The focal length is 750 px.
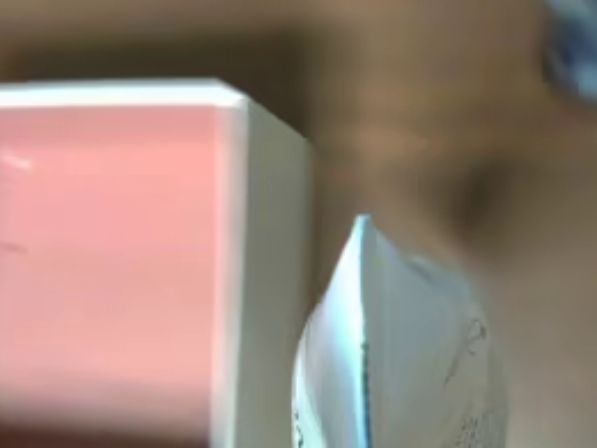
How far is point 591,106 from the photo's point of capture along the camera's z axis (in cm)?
32.4

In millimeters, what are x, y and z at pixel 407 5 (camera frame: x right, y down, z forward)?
(53, -103, 356)

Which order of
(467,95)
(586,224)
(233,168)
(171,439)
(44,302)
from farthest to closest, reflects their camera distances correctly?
(44,302)
(171,439)
(467,95)
(586,224)
(233,168)

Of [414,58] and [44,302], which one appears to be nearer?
[414,58]

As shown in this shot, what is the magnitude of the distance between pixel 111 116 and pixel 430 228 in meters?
0.147

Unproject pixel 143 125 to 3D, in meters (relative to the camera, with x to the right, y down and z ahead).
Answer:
(-0.065, -0.042, 0.336)

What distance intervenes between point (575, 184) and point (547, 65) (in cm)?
5.6

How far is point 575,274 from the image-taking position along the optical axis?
12.53 inches

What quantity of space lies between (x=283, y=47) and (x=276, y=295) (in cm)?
13.2

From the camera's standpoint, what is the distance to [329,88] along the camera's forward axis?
36.4cm

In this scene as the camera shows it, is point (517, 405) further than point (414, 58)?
No

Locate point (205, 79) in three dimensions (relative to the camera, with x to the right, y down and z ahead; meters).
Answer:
(-0.045, -0.072, 0.385)

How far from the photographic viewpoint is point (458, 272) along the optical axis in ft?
1.099

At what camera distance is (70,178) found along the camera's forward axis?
1.324ft

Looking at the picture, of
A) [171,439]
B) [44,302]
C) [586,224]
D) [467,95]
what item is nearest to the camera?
[586,224]

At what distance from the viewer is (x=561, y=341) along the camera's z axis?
1.041 ft

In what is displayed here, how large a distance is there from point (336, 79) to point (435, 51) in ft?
0.160

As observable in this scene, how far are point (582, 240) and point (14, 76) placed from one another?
30.4cm

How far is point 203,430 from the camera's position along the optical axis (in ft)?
1.197

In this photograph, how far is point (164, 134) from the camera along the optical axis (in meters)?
0.359

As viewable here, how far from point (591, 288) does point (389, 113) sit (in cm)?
12.3

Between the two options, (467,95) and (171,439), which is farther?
(171,439)

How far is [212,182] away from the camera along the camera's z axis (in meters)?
0.376
